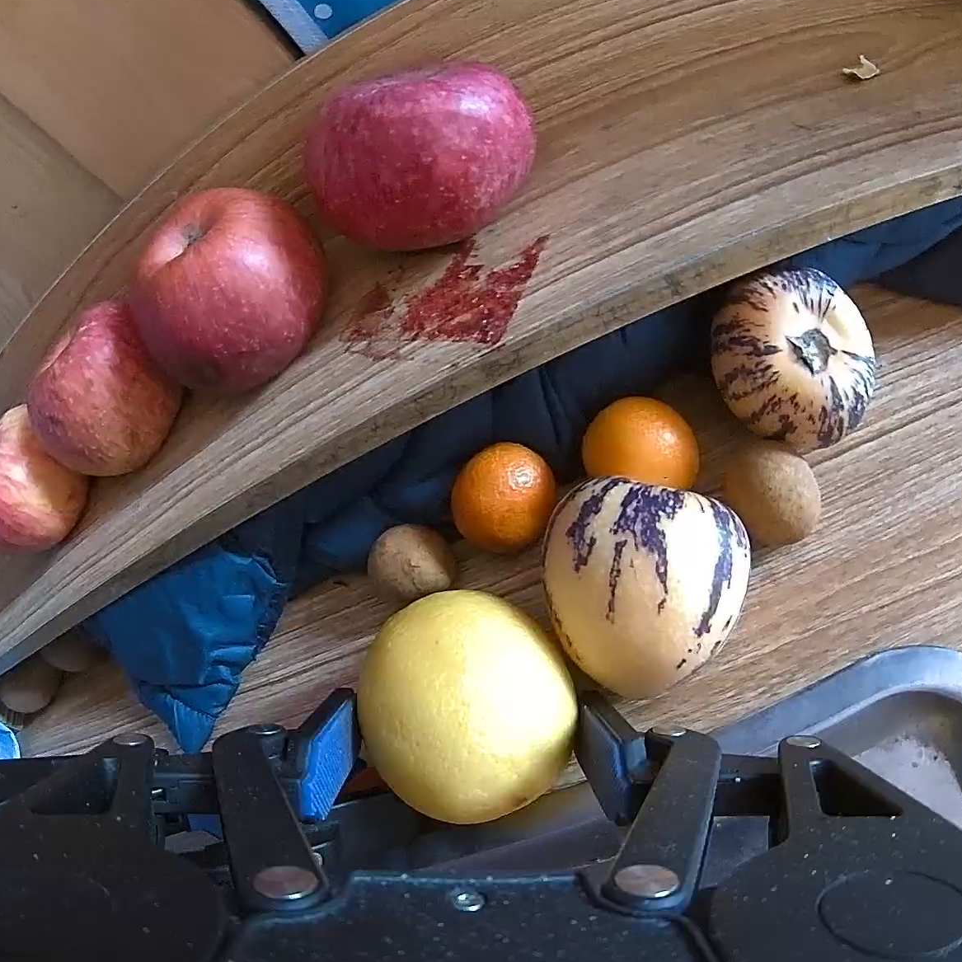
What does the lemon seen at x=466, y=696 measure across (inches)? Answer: 1.9in.
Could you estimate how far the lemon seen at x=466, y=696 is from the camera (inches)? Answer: 4.9in.
